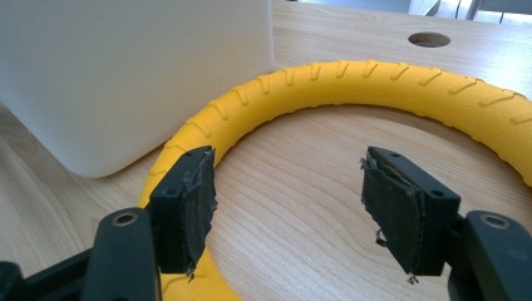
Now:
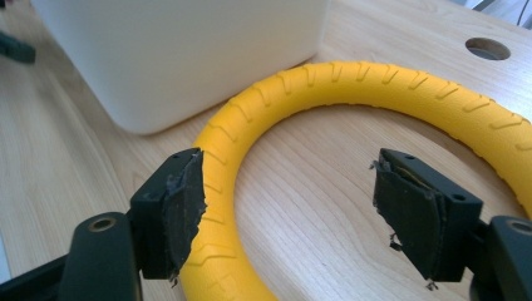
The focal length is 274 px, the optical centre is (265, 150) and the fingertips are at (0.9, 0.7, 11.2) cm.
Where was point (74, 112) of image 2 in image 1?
[26, 171]
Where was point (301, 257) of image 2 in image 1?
[290, 268]
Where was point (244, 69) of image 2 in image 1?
[196, 92]
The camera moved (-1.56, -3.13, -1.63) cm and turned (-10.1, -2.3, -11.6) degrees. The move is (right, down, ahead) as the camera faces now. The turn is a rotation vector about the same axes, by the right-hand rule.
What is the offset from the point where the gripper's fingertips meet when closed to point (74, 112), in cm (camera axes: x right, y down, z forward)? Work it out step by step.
In image 1: (26, 171)
Lens distortion: small
With the camera's turn undone = (26, 171) rotated by (10.1, 2.3, 11.6) degrees = (46, 76)
Parallax in y = 76 - 112 = -36 px
Pixels from centre = 76 - 150 = -74 px
Depth = (focal length × move down - pixels from centre × move ahead) / parallax = (274 × (-3.13) - (-74) × (-1.63)) / (-36) = (-857.62 - 120.62) / (-36) = -978.24 / (-36) = 27.2 cm
Right of the camera ≈ -19.2 cm
Down from the camera ≈ -3.8 cm
Offset = (right, down, depth) - fingertips = (-19.2, -3.8, 27.2) - (0.9, 0.7, 11.2) = (-20.1, -4.5, 16.0) cm
Is that point where the fingertips would close? no
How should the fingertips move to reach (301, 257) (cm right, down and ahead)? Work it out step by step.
In image 1: (290, 268)
Lens distortion: small
With the camera's turn undone = (290, 268) rotated by (10.1, 2.3, 11.6) degrees = (281, 218)
Parallax in y = 218 - 257 = -39 px
Pixels from centre = 218 - 150 = 68 px
Depth = (focal length × move down - pixels from centre × move ahead) / parallax = (274 × (-3.13) - 68 × (-1.63)) / (-39) = (-857.62 - (-110.84)) / (-39) = -746.78 / (-39) = 19.1 cm
Right of the camera = (x - centre x) × depth / focal length = (301 - 265) × 19.1 / 274 = 2.5 cm
Down from the camera = (y - centre y) × depth / focal length = (257 - 150) × 19.1 / 274 = 7.5 cm
Offset = (right, down, depth) - fingertips = (2.5, 7.5, 19.1) - (0.9, 0.7, 11.2) = (1.6, 6.8, 7.9) cm
Is that point where the fingertips would close? no
